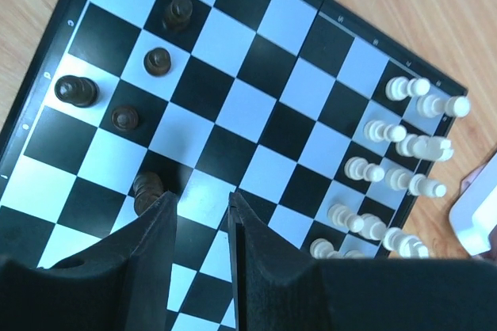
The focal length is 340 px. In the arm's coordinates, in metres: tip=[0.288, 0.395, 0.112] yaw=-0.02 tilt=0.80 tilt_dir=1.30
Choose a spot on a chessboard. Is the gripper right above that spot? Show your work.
Chessboard: at (212, 79)
Going straight down, the gripper lands at: (179, 176)
Offset right in the picture: about 0.021 m
Offset up in the picture: about 0.061 m
Picture right, in the arm's axes = (cos(yaw), sin(yaw)) = (cos(-0.02), sin(-0.02)) = (1.000, -0.020)
Picture up, in the arm's axes = (-sin(yaw), cos(yaw)) = (0.020, 1.000)
Move = offset right * picture right + offset up * picture up = 0.021 * (1.000, -0.020) + 0.061 * (0.020, 1.000) = (0.022, 0.061) m
New position = tip + move = (0.288, 0.395) + (0.022, 0.061) = (0.310, 0.456) m
Distance to move = sqrt(0.022^2 + 0.061^2) = 0.065 m
Lined up (within 0.02 m)? 0.065 >= 0.02, so no
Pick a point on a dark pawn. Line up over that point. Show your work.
Dark pawn: at (77, 89)
Going straight down, the gripper lands at: (179, 176)
Offset right in the picture: about -0.053 m
Offset up in the picture: about 0.050 m
Picture right, in the arm's axes = (cos(yaw), sin(yaw)) = (cos(-0.02), sin(-0.02)) = (1.000, -0.020)
Picture up, in the arm's axes = (-sin(yaw), cos(yaw)) = (0.020, 1.000)
Move = offset right * picture right + offset up * picture up = -0.053 * (1.000, -0.020) + 0.050 * (0.020, 1.000) = (-0.052, 0.051) m
New position = tip + move = (0.288, 0.395) + (-0.052, 0.051) = (0.236, 0.446) m
Distance to move = sqrt((-0.052)^2 + 0.051^2) = 0.073 m
Lined up to begin with (within 0.02 m)? 0.073 >= 0.02, so no
